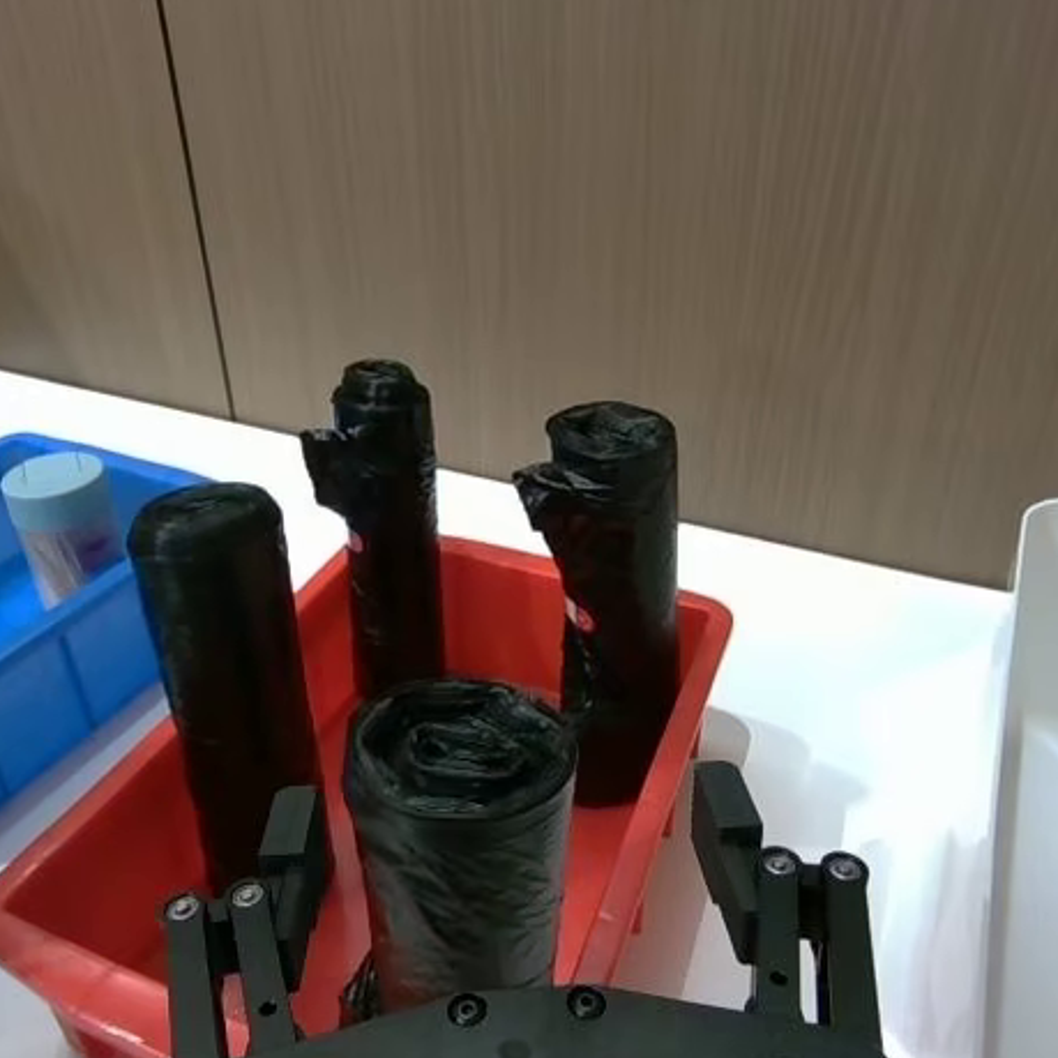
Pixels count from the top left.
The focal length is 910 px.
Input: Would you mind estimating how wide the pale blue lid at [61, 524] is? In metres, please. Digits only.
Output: 0.046
